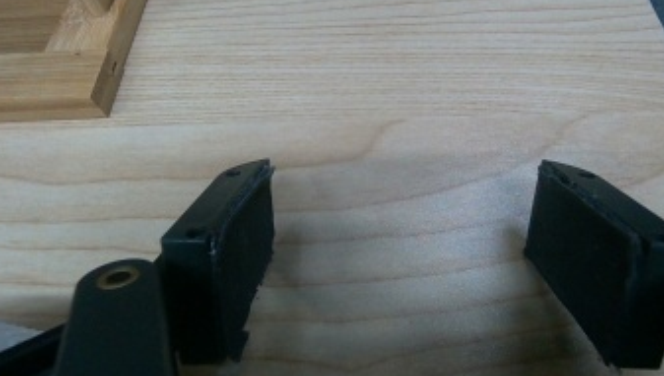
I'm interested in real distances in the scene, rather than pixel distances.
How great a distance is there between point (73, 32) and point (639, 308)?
16.5 cm

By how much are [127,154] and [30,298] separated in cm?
4.3

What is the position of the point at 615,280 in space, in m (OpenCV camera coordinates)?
(0.043, 0.014, 0.063)

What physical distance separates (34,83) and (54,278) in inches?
2.37

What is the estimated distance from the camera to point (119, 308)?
0.196 ft

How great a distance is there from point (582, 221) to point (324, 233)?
0.196ft

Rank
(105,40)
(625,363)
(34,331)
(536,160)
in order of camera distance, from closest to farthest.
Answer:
(625,363) < (34,331) < (536,160) < (105,40)

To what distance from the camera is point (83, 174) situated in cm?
12.5

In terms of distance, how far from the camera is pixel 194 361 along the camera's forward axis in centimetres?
7.4

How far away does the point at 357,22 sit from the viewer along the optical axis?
146mm

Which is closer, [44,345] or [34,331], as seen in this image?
[44,345]

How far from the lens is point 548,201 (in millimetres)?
81

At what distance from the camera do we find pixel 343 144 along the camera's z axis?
122 mm

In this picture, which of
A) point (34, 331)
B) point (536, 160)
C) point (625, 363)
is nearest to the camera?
point (625, 363)

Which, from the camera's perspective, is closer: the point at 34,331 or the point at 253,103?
the point at 34,331

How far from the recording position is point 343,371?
94 millimetres

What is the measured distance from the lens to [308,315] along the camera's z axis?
10.0cm

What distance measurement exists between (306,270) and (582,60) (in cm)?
10.8

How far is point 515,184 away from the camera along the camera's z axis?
112mm

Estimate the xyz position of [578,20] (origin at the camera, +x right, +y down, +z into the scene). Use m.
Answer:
(0.084, -0.057, 0.138)

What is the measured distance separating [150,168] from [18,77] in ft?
0.168

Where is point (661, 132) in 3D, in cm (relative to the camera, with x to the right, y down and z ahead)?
(9.4, -1.6, 11.5)

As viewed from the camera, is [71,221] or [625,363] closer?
[625,363]
